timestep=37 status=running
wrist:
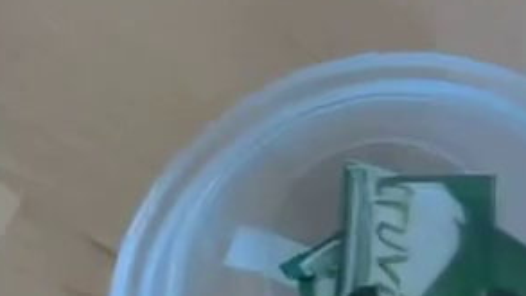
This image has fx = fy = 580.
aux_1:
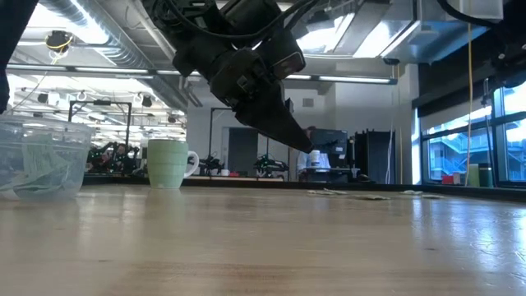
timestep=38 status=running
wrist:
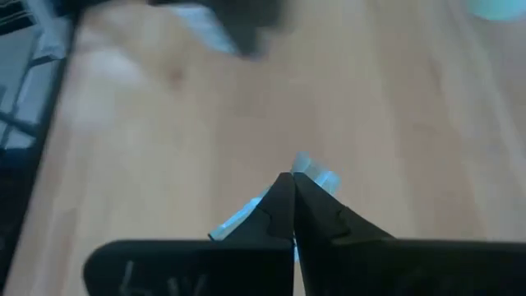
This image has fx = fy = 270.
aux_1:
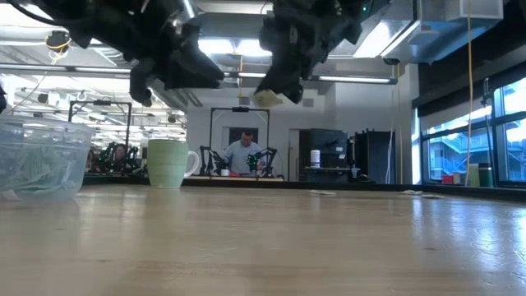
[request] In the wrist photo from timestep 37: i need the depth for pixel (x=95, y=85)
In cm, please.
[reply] 15.8 centimeters.
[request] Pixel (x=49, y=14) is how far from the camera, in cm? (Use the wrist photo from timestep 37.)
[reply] 15.8 centimeters.
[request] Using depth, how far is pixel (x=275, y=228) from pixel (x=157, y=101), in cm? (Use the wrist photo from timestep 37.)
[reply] 4.3 centimeters.
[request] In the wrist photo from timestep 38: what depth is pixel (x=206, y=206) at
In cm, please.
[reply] 29.0 centimeters.
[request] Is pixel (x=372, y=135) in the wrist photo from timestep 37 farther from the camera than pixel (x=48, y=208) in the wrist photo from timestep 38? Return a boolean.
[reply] False
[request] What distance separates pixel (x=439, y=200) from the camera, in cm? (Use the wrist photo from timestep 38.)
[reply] 22.9 centimeters.
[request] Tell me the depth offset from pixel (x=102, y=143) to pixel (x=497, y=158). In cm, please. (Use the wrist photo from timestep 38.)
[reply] -14.0 centimeters.
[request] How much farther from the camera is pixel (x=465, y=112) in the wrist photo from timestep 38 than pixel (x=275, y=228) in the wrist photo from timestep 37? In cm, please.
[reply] 9.4 centimeters.
